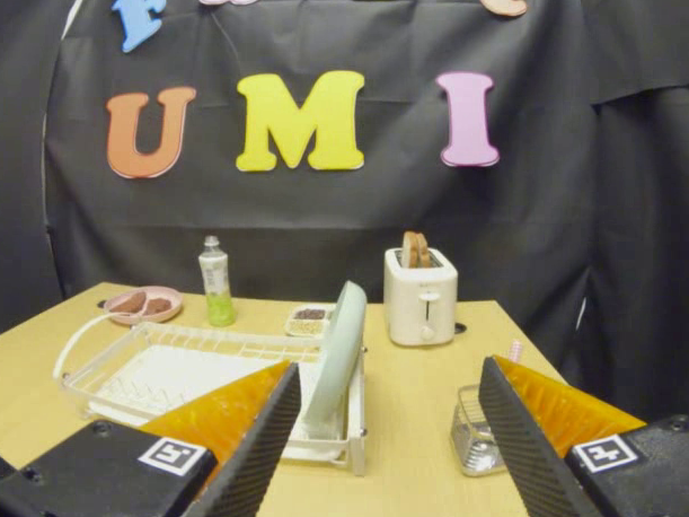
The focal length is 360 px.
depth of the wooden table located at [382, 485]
about 315 millimeters
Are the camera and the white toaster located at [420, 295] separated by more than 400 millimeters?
yep
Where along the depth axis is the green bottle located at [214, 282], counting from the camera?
about 734 millimeters
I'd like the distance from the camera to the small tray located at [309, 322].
about 757 millimeters
